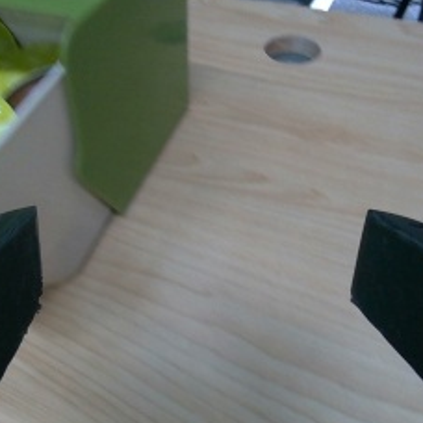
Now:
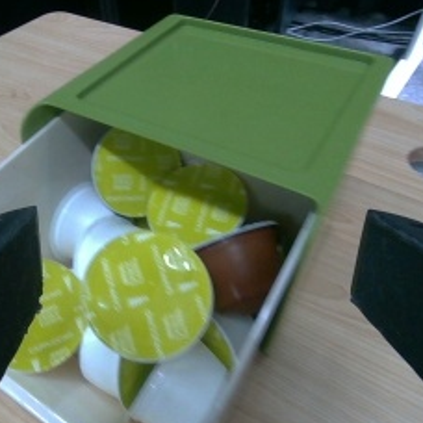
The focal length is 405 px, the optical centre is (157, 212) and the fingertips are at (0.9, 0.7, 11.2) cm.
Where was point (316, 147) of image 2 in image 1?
out of view
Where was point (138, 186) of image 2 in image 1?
out of view
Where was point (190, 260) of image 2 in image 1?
out of view
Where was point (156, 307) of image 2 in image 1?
out of view
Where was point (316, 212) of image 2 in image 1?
[68, 27]
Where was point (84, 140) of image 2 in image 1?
out of view
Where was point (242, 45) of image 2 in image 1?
out of view
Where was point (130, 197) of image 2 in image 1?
out of view
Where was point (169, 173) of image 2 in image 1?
[5, 56]
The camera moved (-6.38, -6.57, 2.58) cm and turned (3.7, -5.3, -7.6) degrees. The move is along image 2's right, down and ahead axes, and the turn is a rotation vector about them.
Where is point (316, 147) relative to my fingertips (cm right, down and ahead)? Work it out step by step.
Same point in image 1: out of view, so can't triangulate
Depth by eye ≈ 16.6 cm
Right of the camera = (x − centre x) × depth ÷ focal length = (316 − 157) × 16.6 ÷ 405 = 6.5 cm
Down from the camera = (y − centre y) × depth ÷ focal length = (147 − 212) × 16.6 ÷ 405 = -2.7 cm
Offset = (right, down, depth) − fingertips = (6.5, -2.7, 16.6) − (0.9, 0.7, 11.2) = (5.6, -3.4, 5.4) cm
Would closing now pinch that exact spot? no
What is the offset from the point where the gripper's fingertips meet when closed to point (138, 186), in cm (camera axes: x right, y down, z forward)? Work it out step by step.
Same point in image 1: out of view, so can't triangulate
Depth by eye ≈ 22.3 cm
Right of the camera = (x − centre x) × depth ÷ focal length = (138 − 157) × 22.3 ÷ 405 = -1.0 cm
Down from the camera = (y − centre y) × depth ÷ focal length = (186 − 212) × 22.3 ÷ 405 = -1.4 cm
Offset = (right, down, depth) − fingertips = (-1.0, -1.4, 22.3) − (0.9, 0.7, 11.2) = (-1.9, -2.1, 11.1) cm
Would closing now pinch that exact spot? no
